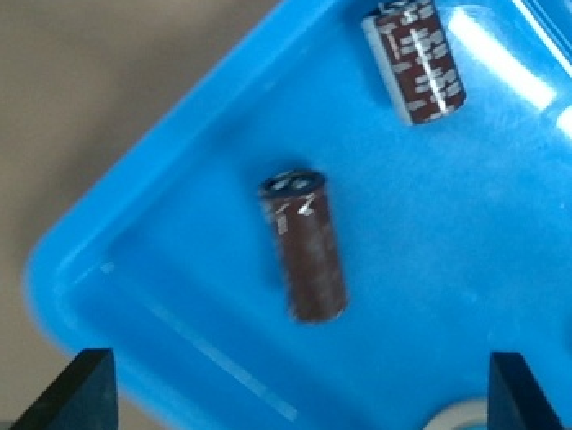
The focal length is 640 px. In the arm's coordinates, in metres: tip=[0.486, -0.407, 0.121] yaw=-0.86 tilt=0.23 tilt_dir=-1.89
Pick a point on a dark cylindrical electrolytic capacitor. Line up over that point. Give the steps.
Dark cylindrical electrolytic capacitor: pixel (294, 200)
Where the gripper would land: (286, 229)
Error right in the picture ≈ 0.003 m
Error up in the picture ≈ 0.013 m
Picture right, in the arm's axes = (cos(yaw), sin(yaw)) = (cos(-0.86), sin(-0.86)) = (0.652, -0.758)
Picture up, in the arm's axes = (-sin(yaw), cos(yaw)) = (0.758, 0.652)
Move = error right * picture right + error up * picture up = 0.003 * (0.652, -0.758) + 0.013 * (0.758, 0.652) = (0.012, 0.006) m
New position = tip + move = (0.486, -0.407) + (0.012, 0.006) = (0.498, -0.401) m
Length of the move = sqrt(0.012^2 + 0.006^2) = 0.013 m
Lined up before the move (within 0.02 m)? 0.013 < 0.02, so yes
